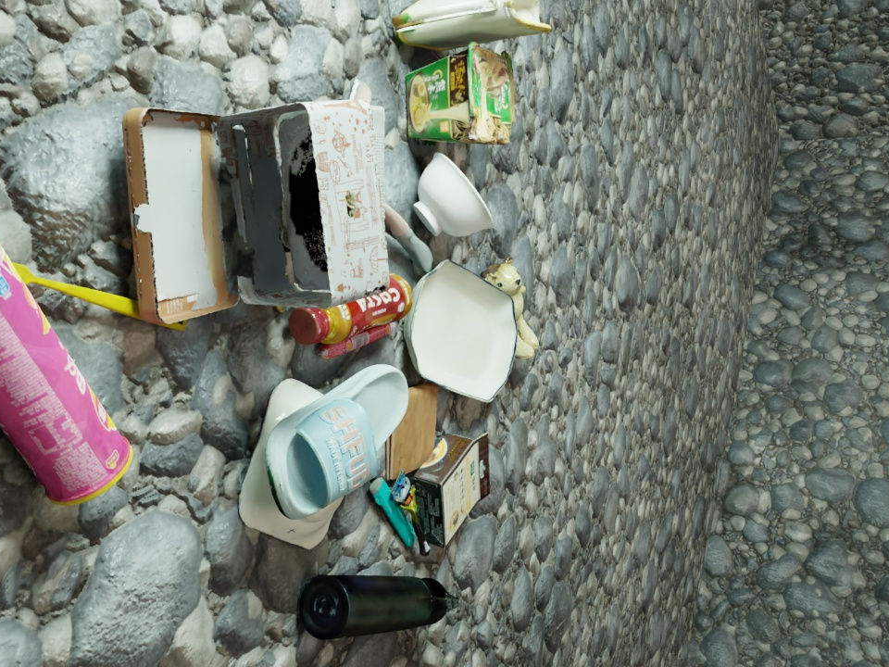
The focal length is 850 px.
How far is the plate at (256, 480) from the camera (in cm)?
91.3
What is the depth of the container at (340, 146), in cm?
84.8
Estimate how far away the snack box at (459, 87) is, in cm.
105.5
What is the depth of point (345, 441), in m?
0.842
